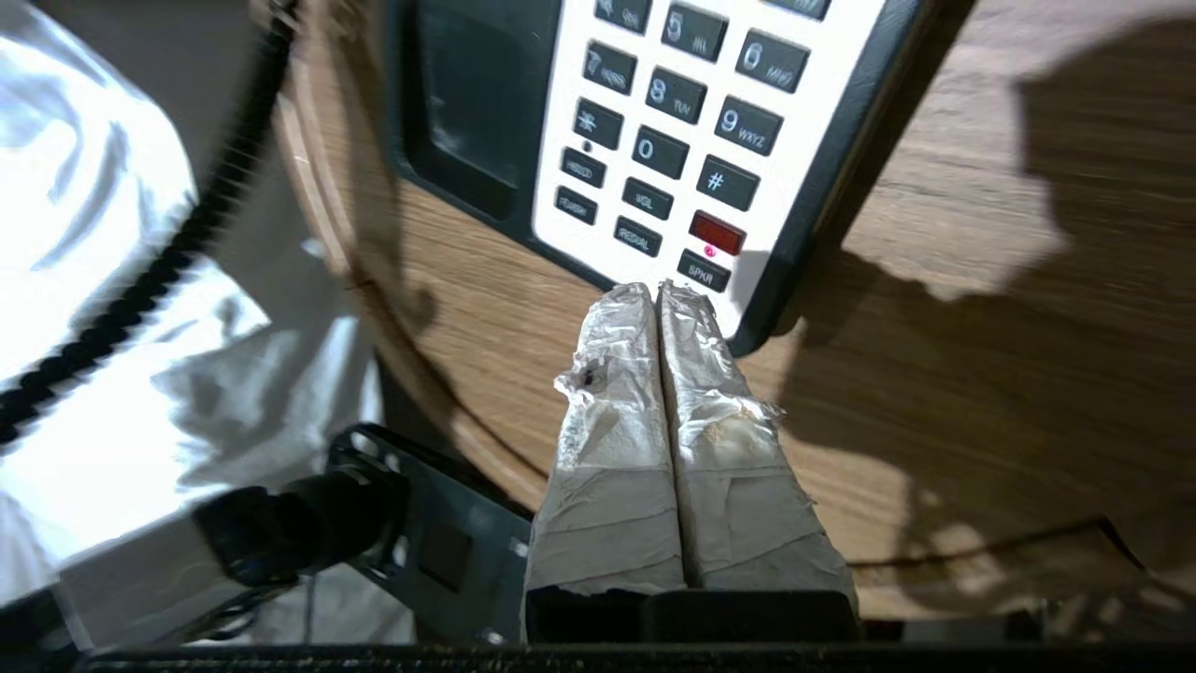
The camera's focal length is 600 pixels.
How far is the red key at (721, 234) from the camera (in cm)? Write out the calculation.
Real span ≈ 1.5 cm
Endpoints: (692, 220), (742, 245)
Span in pixels = √((742 - 692)² + (245 - 220)²) = 56 px
Distance from the camera = focal length · real span / span in pixels = 600 · 1.5 / 56 = 16.1 cm
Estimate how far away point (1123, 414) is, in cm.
15.1
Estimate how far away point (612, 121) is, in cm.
15.6
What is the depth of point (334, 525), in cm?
50.9
